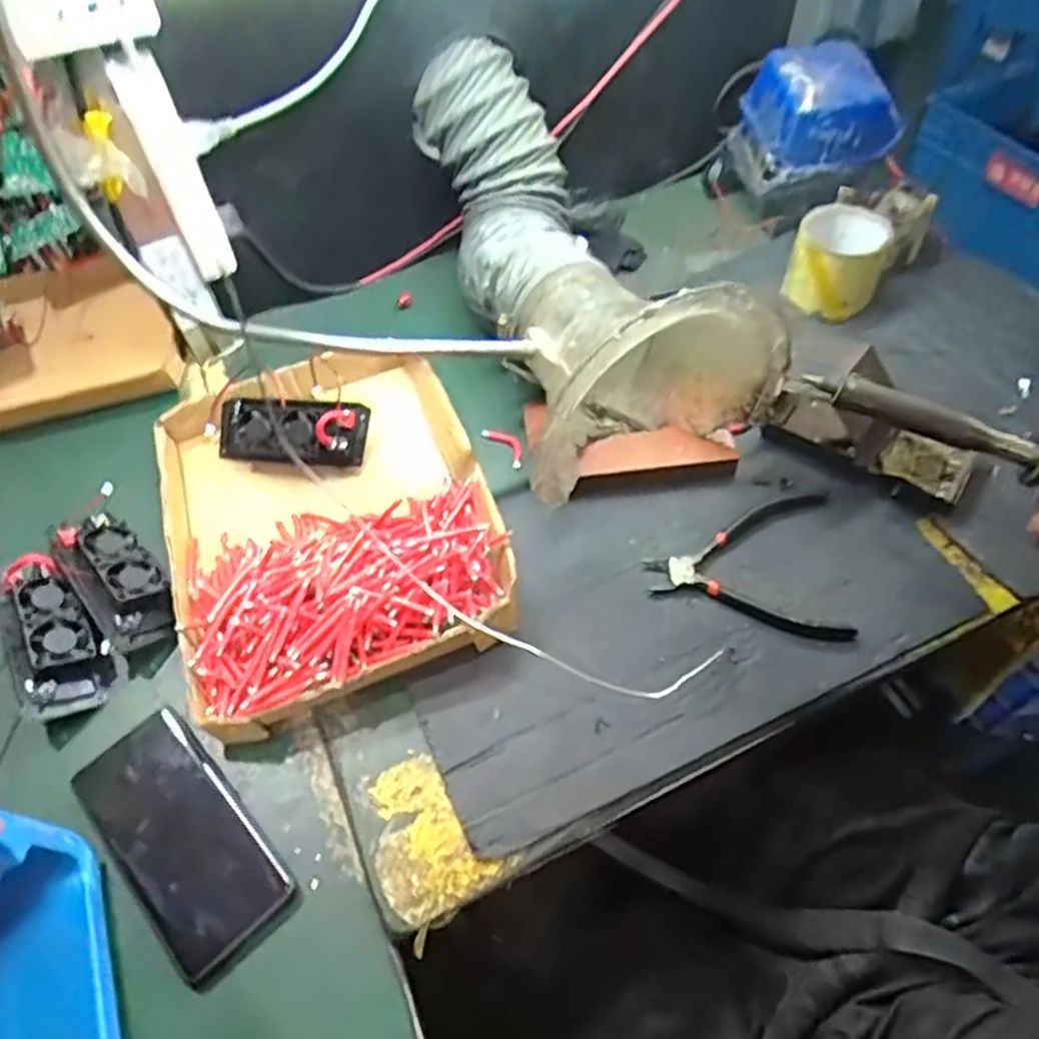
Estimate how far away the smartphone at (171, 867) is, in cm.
48.7
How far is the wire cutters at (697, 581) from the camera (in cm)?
57.3
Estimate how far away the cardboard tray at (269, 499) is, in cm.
60.2
